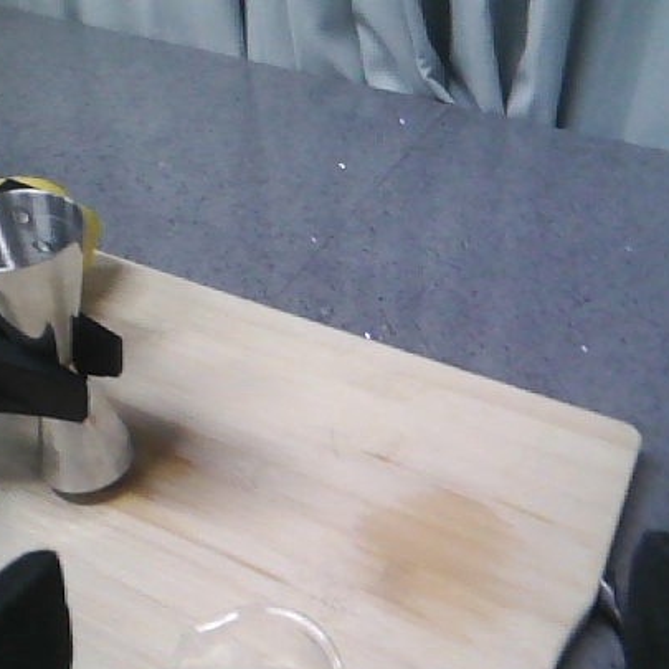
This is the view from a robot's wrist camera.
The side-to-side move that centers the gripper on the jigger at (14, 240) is 11.8 cm to the left.
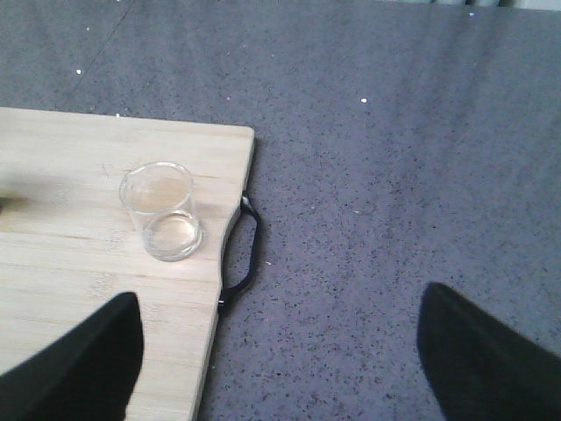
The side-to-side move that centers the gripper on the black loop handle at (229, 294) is 3.8 cm to the left.
